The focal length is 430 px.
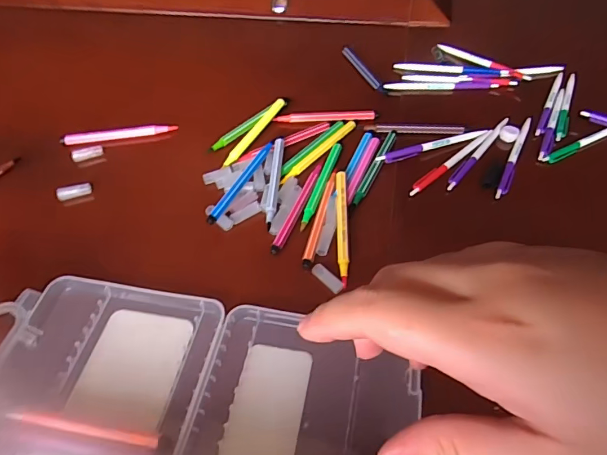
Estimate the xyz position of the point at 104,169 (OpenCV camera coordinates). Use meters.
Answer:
(-0.213, -0.062, 0.474)

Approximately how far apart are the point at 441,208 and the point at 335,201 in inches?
4.09

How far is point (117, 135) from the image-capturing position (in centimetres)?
50.2

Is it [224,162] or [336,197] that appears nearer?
[336,197]

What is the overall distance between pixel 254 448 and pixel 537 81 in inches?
20.71

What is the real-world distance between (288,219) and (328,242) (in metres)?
0.047

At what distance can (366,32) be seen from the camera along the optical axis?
0.633 meters

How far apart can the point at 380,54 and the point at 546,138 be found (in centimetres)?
24.6

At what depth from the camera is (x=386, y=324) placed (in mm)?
132

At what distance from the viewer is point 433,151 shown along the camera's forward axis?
46.4 centimetres

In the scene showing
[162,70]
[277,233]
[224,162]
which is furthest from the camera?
[162,70]

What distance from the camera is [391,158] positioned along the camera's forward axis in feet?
1.512

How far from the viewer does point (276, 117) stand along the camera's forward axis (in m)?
0.510

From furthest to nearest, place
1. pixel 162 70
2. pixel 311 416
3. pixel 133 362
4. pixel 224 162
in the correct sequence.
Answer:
pixel 162 70 > pixel 224 162 > pixel 133 362 > pixel 311 416

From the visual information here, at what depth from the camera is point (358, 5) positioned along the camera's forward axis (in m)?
0.657

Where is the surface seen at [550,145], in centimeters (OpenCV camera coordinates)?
(27.0, -8.9, 46.7)

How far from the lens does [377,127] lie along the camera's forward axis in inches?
19.38

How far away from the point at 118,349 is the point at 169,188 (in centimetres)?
16.9

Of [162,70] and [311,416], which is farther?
[162,70]

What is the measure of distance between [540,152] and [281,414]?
14.82 inches

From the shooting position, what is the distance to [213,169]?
0.465m

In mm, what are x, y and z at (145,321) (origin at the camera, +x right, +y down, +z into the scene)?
(-131, 78, 363)
